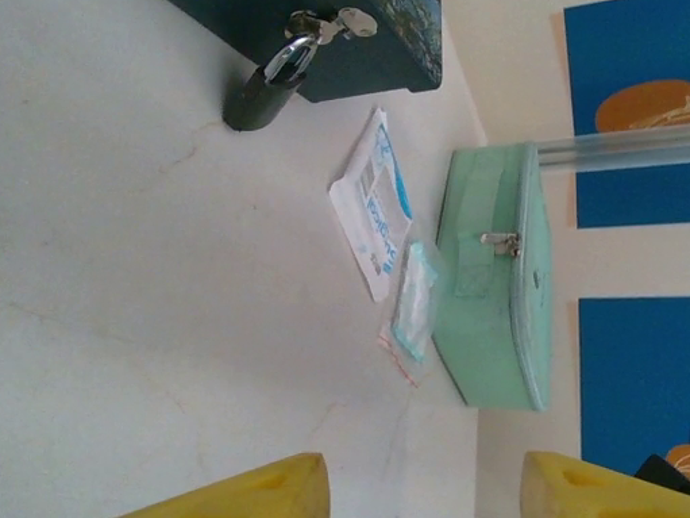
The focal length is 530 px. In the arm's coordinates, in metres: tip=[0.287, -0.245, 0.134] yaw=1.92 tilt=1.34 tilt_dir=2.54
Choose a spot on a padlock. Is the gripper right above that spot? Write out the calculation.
Padlock: at (268, 89)
Where the gripper would land: left of the image
Error right in the image: about 0.083 m
Error up in the image: about 0.132 m
Image right, in the arm's axes = (cos(yaw), sin(yaw)) = (cos(1.92), sin(1.92)) = (-0.342, 0.940)
Image up, in the arm's axes = (-sin(yaw), cos(yaw)) = (-0.940, -0.342)
Move = error right * image right + error up * image up = 0.083 * (-0.342, 0.940) + 0.132 * (-0.940, -0.342) = (-0.152, 0.033) m
New position = tip + move = (0.287, -0.245) + (-0.152, 0.033) = (0.135, -0.212) m
Length of the move = sqrt((-0.152)^2 + 0.033^2) = 0.156 m
Lined up (within 0.02 m)? 0.156 >= 0.02, so no
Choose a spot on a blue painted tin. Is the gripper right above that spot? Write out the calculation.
Blue painted tin: at (367, 19)
Where the gripper would land: left of the image
Error right in the image: about 0.083 m
Error up in the image: about 0.154 m
Image right, in the arm's axes = (cos(yaw), sin(yaw)) = (cos(1.92), sin(1.92)) = (-0.342, 0.940)
Image up, in the arm's axes = (-sin(yaw), cos(yaw)) = (-0.940, -0.342)
Move = error right * image right + error up * image up = 0.083 * (-0.342, 0.940) + 0.154 * (-0.940, -0.342) = (-0.173, 0.025) m
New position = tip + move = (0.287, -0.245) + (-0.173, 0.025) = (0.114, -0.220) m
Length of the move = sqrt((-0.173)^2 + 0.025^2) = 0.175 m
Lined up (within 0.02 m)? 0.175 >= 0.02, so no
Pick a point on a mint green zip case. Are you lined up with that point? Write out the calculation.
Mint green zip case: at (493, 283)
Where the gripper would land: left of the image
Error right in the image: about 0.379 m
Error up in the image: about 0.091 m
Image right, in the arm's axes = (cos(yaw), sin(yaw)) = (cos(1.92), sin(1.92)) = (-0.342, 0.940)
Image up, in the arm's axes = (-sin(yaw), cos(yaw)) = (-0.940, -0.342)
Move = error right * image right + error up * image up = 0.379 * (-0.342, 0.940) + 0.091 * (-0.940, -0.342) = (-0.215, 0.325) m
New position = tip + move = (0.287, -0.245) + (-0.215, 0.325) = (0.072, 0.080) m
Length of the move = sqrt((-0.215)^2 + 0.325^2) = 0.390 m
Lined up (within 0.02 m)? 0.390 >= 0.02, so no
